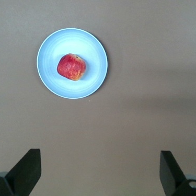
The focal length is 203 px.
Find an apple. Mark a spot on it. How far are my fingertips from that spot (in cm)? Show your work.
Where the fingertips would meet: at (100, 162), depth ≈ 16.4 cm
Apple: at (71, 67), depth ≈ 52.1 cm
Forward = object depth - fingertip depth = 52.1 - 16.4 = 35.7 cm
Right of the fingertips ≈ -9.8 cm
Down from the fingertips ≈ -10.9 cm
Total distance = √(forward² + right² + down²) = √(35.7² + (-9.8)² + (-10.9)²) = 38.6 cm
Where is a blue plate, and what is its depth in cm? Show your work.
Pixel: (63, 43)
Edge pixels: (36, 63), (108, 63)
Apparent span = 108 - 36 = 72 px
True span ≈ 20.2 cm
Distance from the camera = focal length · true span / apparent span = 203 · 20.2 / 72 = 57.0 cm
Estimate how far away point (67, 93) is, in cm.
59.3
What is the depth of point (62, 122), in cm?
62.8
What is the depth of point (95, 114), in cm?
62.1
